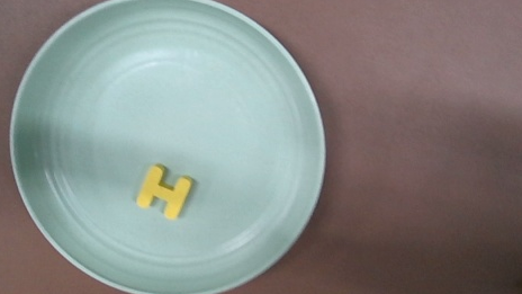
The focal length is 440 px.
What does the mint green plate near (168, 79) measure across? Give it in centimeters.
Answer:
roughly 19.7 cm
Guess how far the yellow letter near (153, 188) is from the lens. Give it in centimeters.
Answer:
roughly 29.6 cm
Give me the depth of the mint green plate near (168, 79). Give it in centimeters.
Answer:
roughly 28.6 cm
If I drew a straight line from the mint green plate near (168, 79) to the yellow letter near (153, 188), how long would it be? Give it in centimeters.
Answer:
roughly 7.4 cm
